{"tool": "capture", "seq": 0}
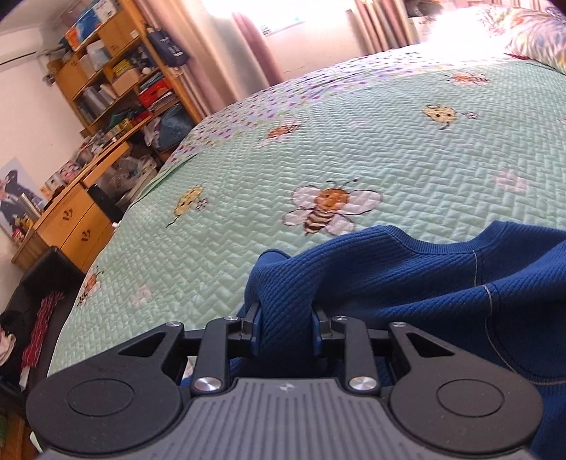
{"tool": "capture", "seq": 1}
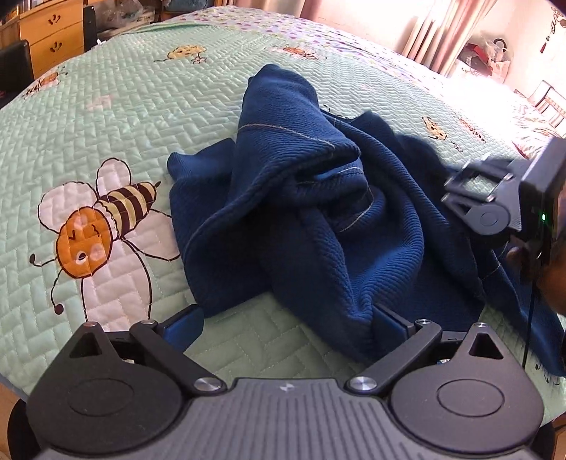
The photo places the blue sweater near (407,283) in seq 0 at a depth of 14.1 cm.
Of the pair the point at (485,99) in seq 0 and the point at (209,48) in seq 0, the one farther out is the point at (209,48) in seq 0.
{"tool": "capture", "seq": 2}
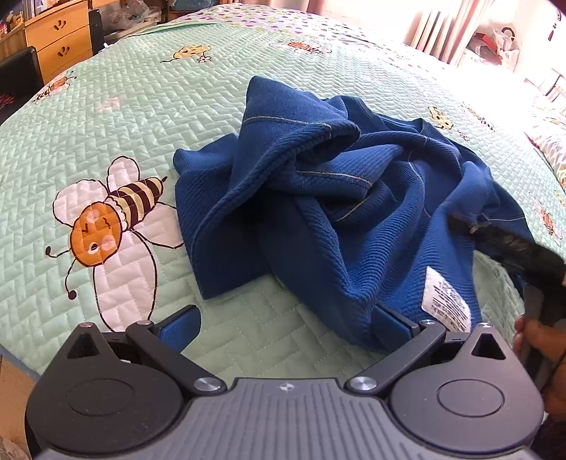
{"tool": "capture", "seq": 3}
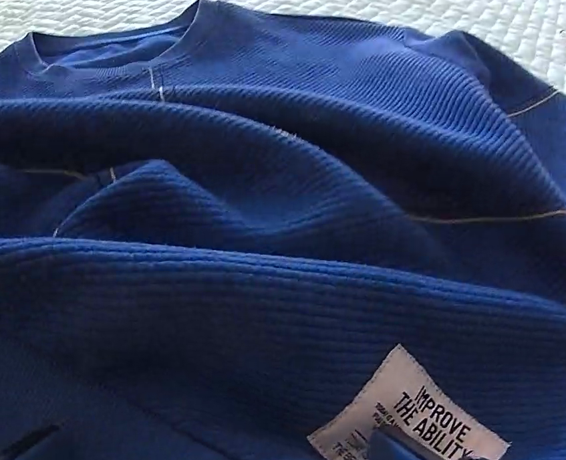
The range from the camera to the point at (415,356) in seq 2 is 6.8 cm.
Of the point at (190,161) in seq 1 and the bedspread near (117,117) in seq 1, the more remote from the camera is the bedspread near (117,117) in seq 1.
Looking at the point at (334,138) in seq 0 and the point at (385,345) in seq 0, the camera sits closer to the point at (385,345) in seq 0.
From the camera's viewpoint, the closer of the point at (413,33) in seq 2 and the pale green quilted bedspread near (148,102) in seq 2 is the pale green quilted bedspread near (148,102) in seq 2.
